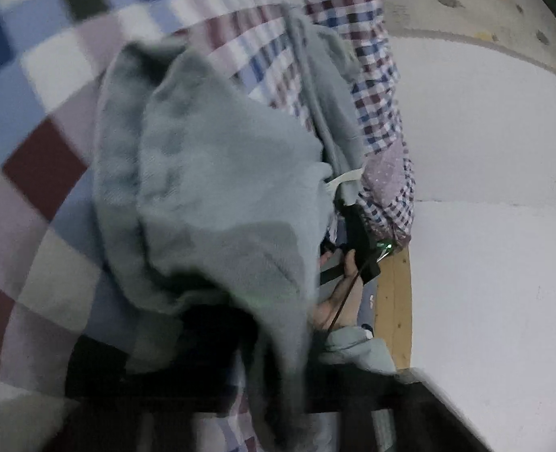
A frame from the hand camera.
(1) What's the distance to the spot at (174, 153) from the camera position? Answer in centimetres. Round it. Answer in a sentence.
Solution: Along the camera's viewing axis, the spot at (174, 153) is 10 centimetres out.
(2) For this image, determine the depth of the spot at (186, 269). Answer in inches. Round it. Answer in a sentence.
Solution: From the lens, the spot at (186, 269) is about 3 inches away.
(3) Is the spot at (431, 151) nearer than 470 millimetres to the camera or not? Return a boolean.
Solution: false
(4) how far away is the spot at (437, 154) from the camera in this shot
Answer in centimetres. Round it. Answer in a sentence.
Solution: The camera is separated from the spot at (437, 154) by 114 centimetres.
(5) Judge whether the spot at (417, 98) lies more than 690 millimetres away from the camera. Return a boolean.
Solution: true
